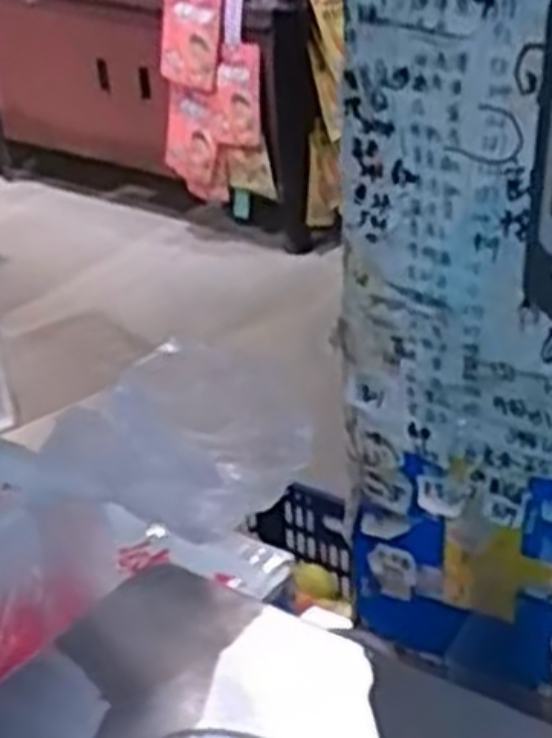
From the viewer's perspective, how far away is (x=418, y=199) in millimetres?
681

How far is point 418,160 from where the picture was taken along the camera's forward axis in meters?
0.67

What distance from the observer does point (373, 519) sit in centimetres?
82.1

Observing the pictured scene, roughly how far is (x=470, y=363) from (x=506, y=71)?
0.17m

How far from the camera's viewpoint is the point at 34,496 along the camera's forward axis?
76.7 centimetres

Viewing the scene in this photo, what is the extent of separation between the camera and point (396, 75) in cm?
65.9

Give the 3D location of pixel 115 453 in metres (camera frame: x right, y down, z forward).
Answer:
(-0.096, 0.053, 0.710)

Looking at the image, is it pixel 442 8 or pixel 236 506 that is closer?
pixel 442 8

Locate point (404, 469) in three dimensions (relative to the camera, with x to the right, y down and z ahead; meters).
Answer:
(0.087, 0.068, 0.776)

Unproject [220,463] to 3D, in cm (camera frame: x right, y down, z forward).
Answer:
(-3.4, 5.9, 71.9)

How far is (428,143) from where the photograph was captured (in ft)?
2.17

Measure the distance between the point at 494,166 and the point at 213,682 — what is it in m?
0.32

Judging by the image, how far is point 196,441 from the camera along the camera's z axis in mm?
705

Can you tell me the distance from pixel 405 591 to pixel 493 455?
0.514 feet

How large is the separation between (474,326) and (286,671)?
23.3 centimetres

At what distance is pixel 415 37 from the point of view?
2.111 feet

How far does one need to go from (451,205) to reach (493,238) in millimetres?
31

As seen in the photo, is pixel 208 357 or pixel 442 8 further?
pixel 208 357

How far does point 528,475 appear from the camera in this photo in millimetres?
731

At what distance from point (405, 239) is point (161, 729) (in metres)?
0.32
